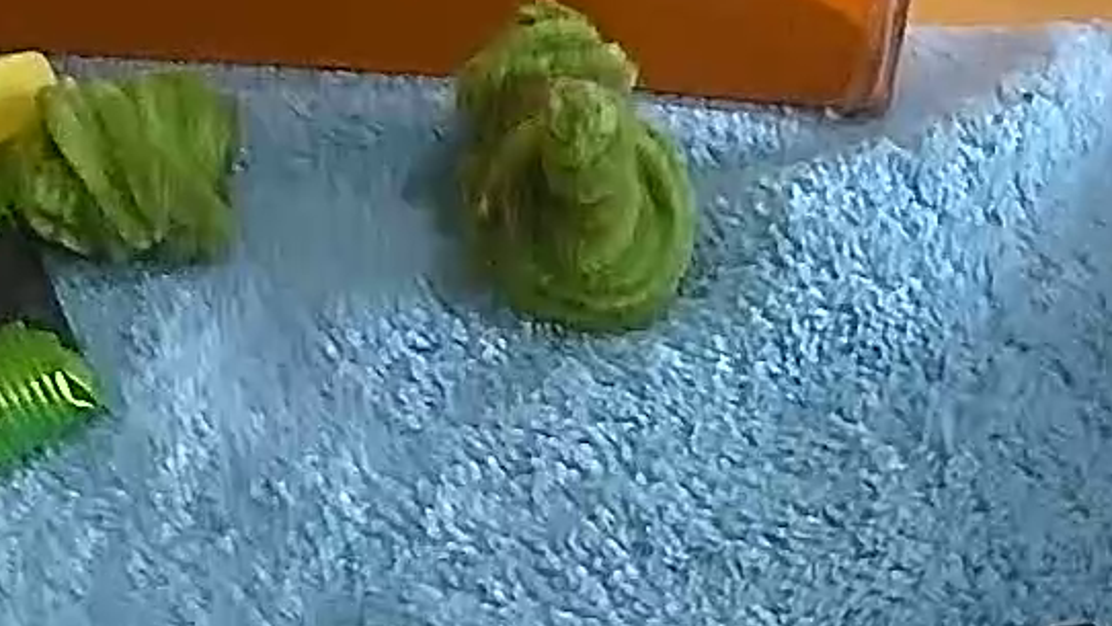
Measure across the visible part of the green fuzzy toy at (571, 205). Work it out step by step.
True size ~ 4.4 cm
Endpoints: (484, 44), (639, 328)
Size in the image = sqrt((639 - 484)**2 + (328 - 44)**2) = 324 px
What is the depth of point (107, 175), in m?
0.164
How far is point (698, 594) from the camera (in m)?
0.134
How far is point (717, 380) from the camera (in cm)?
15.8
